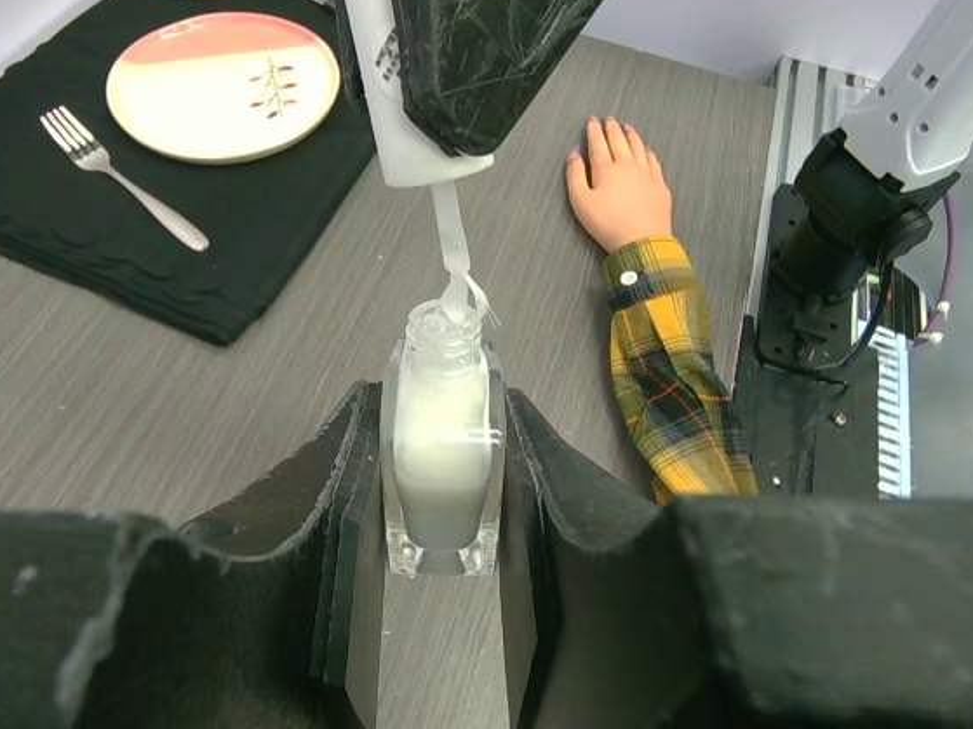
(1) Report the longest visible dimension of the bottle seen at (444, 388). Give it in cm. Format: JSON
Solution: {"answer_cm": 4.8}
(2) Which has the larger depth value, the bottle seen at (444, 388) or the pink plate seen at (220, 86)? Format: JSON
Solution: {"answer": "pink plate"}
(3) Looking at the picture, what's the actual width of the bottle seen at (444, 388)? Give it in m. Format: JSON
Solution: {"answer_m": 0.020}
